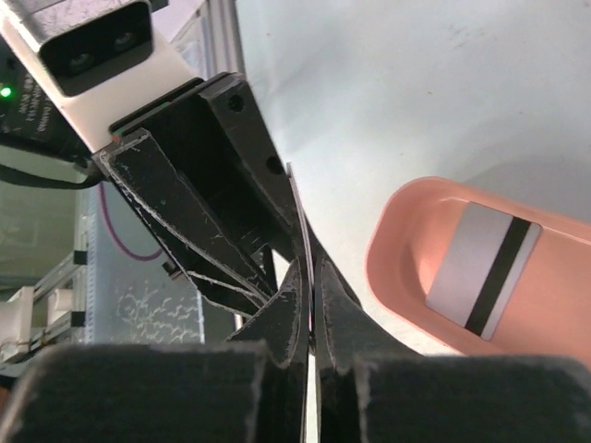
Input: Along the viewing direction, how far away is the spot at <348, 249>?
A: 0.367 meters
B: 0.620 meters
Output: A
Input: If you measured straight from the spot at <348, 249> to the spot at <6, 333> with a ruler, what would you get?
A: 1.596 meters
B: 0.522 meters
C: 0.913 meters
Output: C
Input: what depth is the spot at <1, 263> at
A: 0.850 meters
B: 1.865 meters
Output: B
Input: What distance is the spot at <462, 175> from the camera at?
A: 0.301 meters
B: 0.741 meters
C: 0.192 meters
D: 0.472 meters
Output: A
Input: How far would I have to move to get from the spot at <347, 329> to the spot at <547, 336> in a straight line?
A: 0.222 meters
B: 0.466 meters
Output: A
